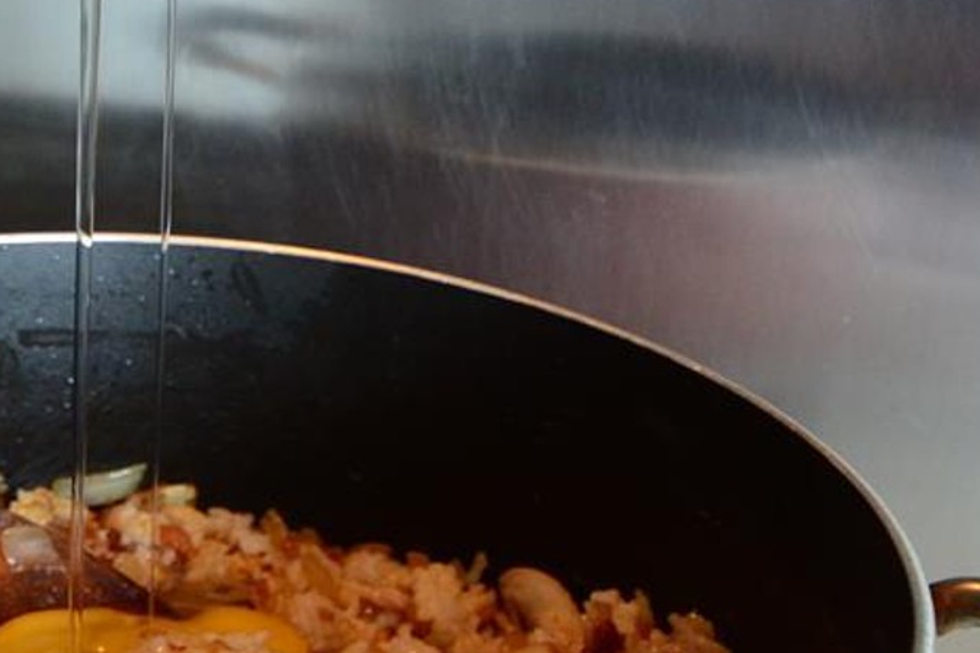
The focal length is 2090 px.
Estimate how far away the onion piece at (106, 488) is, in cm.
45.5
